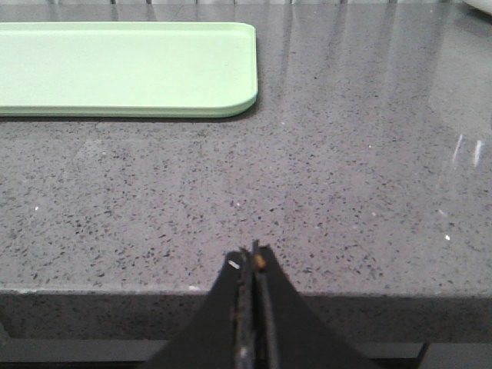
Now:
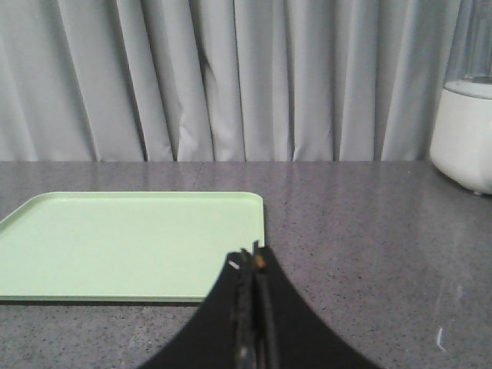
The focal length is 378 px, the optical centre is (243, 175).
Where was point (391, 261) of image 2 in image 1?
[415, 82]
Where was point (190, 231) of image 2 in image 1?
[162, 56]
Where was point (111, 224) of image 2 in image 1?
[63, 51]
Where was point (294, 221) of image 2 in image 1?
[294, 50]
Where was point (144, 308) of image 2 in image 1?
[99, 123]
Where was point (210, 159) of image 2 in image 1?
[191, 2]
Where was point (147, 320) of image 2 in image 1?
[103, 134]
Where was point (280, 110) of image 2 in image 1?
out of view
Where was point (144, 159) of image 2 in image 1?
[110, 2]
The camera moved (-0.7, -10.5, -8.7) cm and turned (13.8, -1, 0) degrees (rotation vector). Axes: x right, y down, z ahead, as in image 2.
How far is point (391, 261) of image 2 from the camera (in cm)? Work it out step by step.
In image 1: (415, 82)
Lens distortion: small
Without the rotation = (415, 82) rotated by (-13.8, 1, 0) degrees = (418, 174)
Disparity in y = 174 - 261 = -87 px
Pixels from centre = 174 - 175 = -1 px
Depth = (focal length * move down - pixels from centre * move ahead) / disparity = (378 * (-10.5) - (-1) * (-8.7)) / (-87) = (-3969 - 8.7) / (-87) = -3977.7 / (-87) = 45.7 cm
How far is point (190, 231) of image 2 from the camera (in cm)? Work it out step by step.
In image 1: (162, 56)
Lens distortion: small
Without the rotation = (162, 56) rotated by (-13.8, 1, 0) degrees = (172, 151)
Disparity in y = 151 - 231 = -80 px
Pixels from centre = 151 - 175 = -24 px
Depth = (focal length * move down - pixels from centre * move ahead) / disparity = (378 * (-10.5) - (-24) * (-8.7)) / (-80) = (-3969 - 208.8) / (-80) = -4177.8 / (-80) = 52.2 cm
